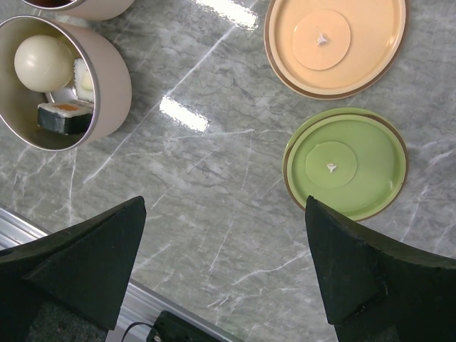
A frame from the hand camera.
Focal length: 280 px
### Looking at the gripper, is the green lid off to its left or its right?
right

